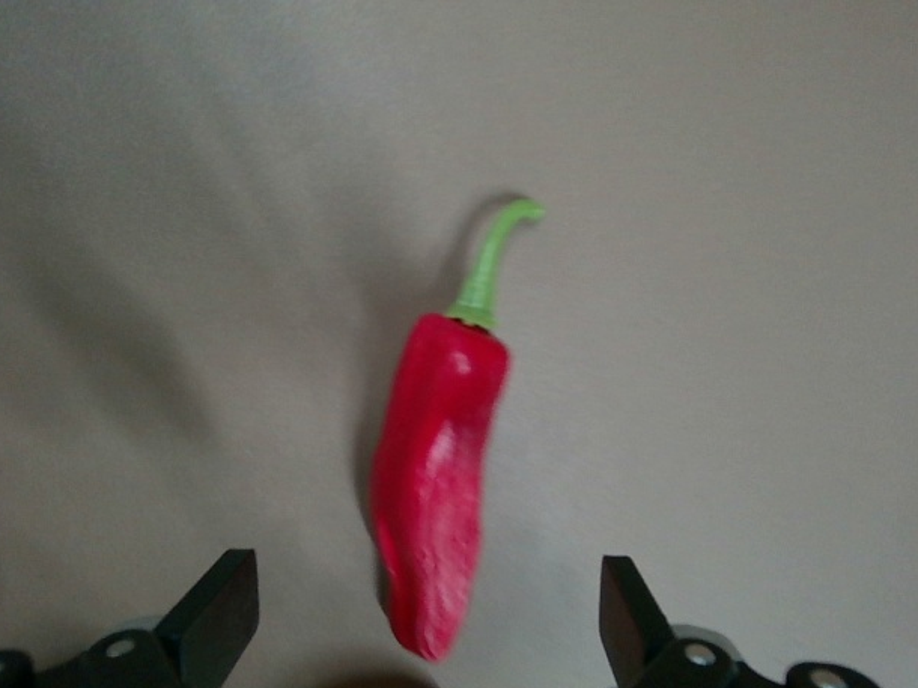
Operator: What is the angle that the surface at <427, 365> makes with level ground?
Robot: 56°.
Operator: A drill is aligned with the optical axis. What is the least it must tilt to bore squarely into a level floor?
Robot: 17°.
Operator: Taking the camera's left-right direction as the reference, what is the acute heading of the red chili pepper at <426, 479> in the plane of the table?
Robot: 76°.
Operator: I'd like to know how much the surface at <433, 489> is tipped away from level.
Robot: 3°.
